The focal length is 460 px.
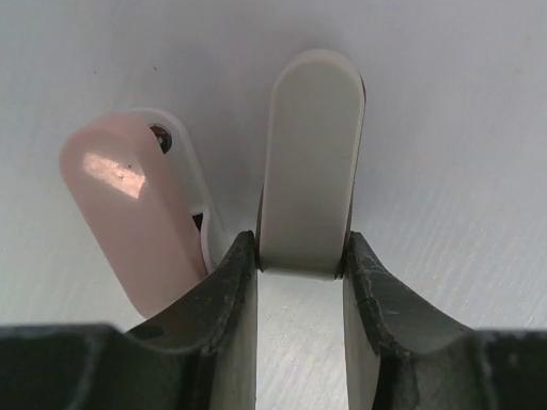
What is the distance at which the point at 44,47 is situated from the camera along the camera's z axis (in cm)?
15.3

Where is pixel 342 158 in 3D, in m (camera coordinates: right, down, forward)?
(0.018, -0.012, 0.120)

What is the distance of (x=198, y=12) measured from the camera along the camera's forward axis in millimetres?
147

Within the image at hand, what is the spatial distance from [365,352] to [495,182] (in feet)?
0.331

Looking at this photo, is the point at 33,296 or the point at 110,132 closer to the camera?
the point at 110,132

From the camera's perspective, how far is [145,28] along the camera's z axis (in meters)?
0.149

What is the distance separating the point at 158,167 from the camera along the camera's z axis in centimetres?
12.5

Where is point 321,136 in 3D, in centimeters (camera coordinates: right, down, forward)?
(1.2, -1.8, 11.9)

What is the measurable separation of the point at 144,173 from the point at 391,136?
80 mm

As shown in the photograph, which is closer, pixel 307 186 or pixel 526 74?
pixel 307 186

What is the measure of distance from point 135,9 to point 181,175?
0.181 ft

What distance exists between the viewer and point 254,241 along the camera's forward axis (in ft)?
0.447

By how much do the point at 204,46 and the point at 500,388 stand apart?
139mm

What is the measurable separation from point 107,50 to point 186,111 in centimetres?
3.2

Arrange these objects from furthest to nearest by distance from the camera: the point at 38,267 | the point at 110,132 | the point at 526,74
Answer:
the point at 38,267, the point at 526,74, the point at 110,132

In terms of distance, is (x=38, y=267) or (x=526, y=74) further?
(x=38, y=267)

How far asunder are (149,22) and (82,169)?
5.7 cm

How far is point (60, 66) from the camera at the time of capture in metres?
0.154

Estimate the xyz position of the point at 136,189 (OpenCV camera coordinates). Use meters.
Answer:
(-0.036, -0.004, 0.123)

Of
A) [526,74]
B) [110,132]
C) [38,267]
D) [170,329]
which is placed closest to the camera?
[170,329]

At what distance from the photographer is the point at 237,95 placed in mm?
152

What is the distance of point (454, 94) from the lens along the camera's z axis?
0.147m

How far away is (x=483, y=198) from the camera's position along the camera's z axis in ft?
0.504
